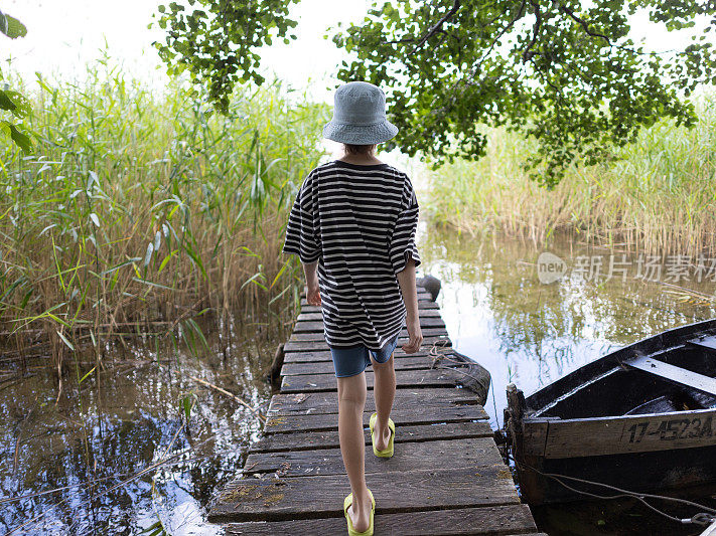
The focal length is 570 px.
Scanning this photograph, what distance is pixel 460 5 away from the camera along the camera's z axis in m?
3.31

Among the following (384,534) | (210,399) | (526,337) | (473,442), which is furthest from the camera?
(526,337)

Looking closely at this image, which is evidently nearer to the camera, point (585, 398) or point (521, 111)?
point (585, 398)

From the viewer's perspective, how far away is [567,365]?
4486mm

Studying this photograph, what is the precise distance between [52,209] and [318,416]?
2501mm

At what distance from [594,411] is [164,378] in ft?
9.36

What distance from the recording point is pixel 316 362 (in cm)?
342

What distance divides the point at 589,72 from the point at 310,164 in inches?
101

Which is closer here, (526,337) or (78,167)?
(78,167)

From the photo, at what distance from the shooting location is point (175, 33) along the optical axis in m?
2.90

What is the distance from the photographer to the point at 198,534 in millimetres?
2109

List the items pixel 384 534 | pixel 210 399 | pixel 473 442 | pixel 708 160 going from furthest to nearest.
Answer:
pixel 708 160, pixel 210 399, pixel 473 442, pixel 384 534

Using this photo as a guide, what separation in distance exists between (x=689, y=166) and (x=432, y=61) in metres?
4.92

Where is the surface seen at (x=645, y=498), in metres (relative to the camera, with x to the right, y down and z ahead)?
(1.41, 1.13, 2.79)

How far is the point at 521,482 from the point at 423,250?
6385 millimetres

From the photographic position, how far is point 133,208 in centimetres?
445

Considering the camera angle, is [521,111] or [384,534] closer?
[384,534]

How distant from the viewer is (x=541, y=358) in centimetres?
465

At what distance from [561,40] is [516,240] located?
19.7ft

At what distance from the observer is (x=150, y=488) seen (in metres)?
2.87

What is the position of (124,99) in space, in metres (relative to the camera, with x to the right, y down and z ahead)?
(-1.96, -1.42, 4.78)

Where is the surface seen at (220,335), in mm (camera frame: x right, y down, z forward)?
(-1170, 572, 4819)

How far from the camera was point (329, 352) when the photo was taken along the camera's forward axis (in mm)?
3527
